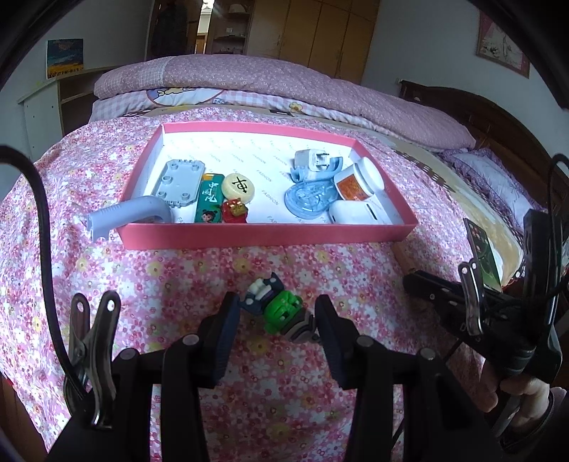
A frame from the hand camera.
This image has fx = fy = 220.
For the log: distance between the grey bent handle located at (128,216) and the flat pink box located at (263,236)?
(a) 10.0cm (b) 45.5cm (c) 21.3cm (d) 97.2cm
Answer:
(a)
How far is the folded purple quilt located at (284,89) from where the picture was taken?
(a) 436.0cm (b) 118.9cm (c) 227.7cm (d) 62.1cm
Answer:
(d)
What's the camera depth reading for the grey flat plate located at (179,179)?
(a) 44.0cm (b) 29.4cm (c) 19.6cm (d) 65.9cm
Answer:
(c)
Can you estimate how far pixel (343,121) is from the green pack located at (208,199)?
(a) 78.9cm (b) 231.3cm (c) 135.1cm (d) 396.1cm
Answer:
(a)
How far off is the white plug located at (311,160) from whoever took this picture?
(a) 43.0cm (b) 22.4cm (c) 11.7cm (d) 82.4cm
Answer:
(b)
Which is the far one, the flat pink box located at (263,236) or the grey bent handle located at (128,216)?
(a) the grey bent handle (b) the flat pink box
Answer:
(b)
Camera distance of the green pack located at (208,199)?
(a) 18.1cm (b) 11.6cm
Answer:
(a)
Is the separation between the white case located at (359,215) and the camera under 40cm?
(a) No (b) Yes
Answer:
(b)
